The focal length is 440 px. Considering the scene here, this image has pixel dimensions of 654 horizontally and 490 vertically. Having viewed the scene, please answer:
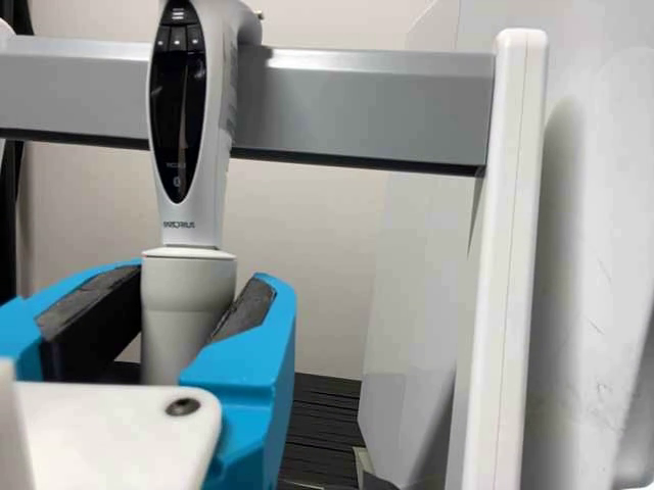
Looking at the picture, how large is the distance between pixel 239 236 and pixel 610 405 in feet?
2.702

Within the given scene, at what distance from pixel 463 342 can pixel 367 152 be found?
90mm

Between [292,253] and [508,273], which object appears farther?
[292,253]

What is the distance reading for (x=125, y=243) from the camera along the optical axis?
3.171ft

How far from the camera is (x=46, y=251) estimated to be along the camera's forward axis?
1009 millimetres

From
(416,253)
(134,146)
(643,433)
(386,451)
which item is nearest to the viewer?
(643,433)

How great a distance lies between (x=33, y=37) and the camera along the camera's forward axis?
0.740ft

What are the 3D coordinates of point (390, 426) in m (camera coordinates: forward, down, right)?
(0.395, 0.159, 0.057)

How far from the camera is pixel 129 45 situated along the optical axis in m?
0.214

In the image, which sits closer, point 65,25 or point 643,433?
point 643,433

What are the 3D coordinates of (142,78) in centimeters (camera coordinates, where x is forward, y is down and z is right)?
(20.8, -7.8, -8.5)

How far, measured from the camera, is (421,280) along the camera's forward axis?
1.120 ft

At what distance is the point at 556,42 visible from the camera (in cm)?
21.6

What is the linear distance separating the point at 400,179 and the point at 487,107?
250 mm

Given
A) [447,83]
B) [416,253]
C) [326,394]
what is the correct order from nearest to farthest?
1. [447,83]
2. [416,253]
3. [326,394]

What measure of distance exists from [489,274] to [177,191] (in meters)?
0.119

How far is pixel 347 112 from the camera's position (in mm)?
194

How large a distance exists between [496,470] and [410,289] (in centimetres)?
21.2

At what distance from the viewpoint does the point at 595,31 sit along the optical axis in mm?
190

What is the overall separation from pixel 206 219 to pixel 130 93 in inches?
4.69

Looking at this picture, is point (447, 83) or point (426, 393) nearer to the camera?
point (447, 83)

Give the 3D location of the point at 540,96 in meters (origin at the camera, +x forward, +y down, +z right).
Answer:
(0.181, -0.060, 0.086)

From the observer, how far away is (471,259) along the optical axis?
0.618 feet
